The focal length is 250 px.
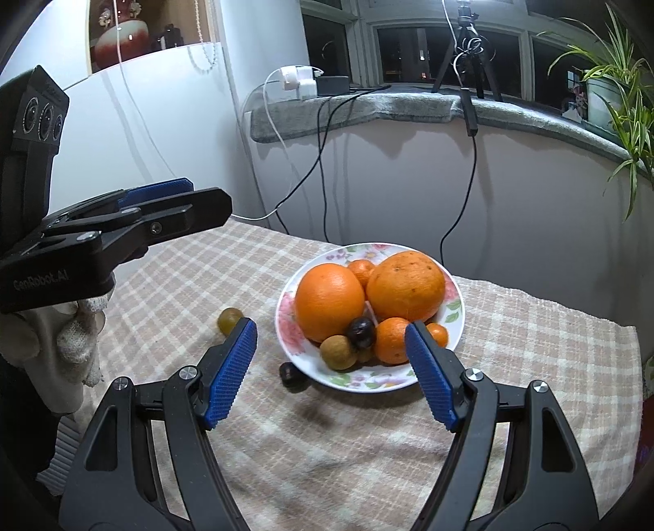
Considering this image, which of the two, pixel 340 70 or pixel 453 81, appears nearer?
pixel 453 81

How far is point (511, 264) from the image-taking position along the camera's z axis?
1.195ft

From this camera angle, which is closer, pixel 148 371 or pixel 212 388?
pixel 212 388

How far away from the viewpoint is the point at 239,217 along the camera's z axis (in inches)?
22.60

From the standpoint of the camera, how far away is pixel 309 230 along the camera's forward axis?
0.611 metres

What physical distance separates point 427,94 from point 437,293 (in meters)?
0.309

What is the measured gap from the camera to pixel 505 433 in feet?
0.419

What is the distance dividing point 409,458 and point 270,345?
171mm

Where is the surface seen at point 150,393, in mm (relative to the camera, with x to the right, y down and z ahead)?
(-63, 48, 62)

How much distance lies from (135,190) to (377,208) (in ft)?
1.329

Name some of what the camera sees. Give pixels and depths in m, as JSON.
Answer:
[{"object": "flowered white plate", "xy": [456, 314], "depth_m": 0.203}, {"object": "brown longan", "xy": [335, 352], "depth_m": 0.180}, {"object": "dark plum", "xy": [289, 374], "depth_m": 0.196}, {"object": "yellow-green fruit", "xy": [229, 319], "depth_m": 0.243}]

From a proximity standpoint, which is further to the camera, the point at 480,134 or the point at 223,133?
the point at 223,133

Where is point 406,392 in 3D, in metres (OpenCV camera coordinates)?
(0.066, 0.114, 0.185)

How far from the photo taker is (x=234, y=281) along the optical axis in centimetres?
32.5

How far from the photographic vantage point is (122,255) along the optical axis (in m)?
0.066

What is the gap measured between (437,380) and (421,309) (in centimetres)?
12.6

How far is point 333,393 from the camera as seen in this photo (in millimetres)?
195

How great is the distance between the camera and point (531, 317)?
207 millimetres
